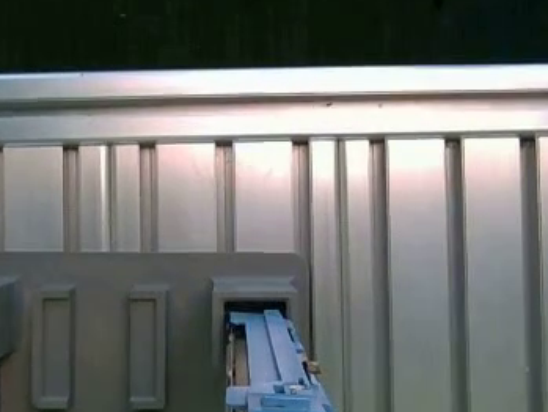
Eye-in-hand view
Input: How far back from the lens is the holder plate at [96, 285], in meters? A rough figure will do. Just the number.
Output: 0.31
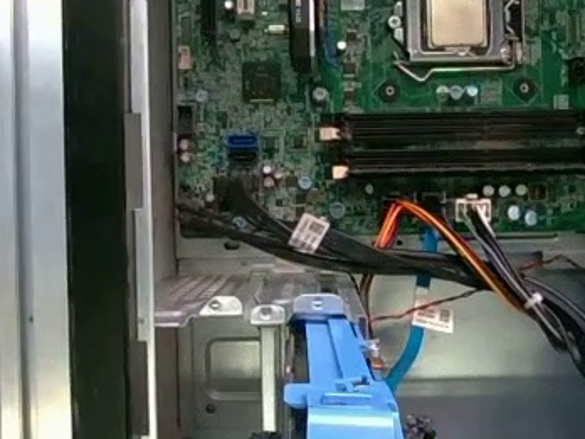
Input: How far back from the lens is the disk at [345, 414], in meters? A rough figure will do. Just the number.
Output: 0.13
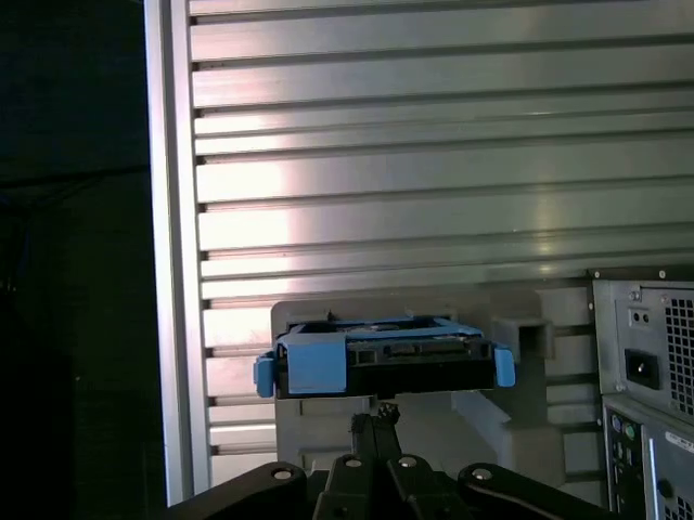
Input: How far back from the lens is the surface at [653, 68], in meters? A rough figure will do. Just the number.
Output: 0.35
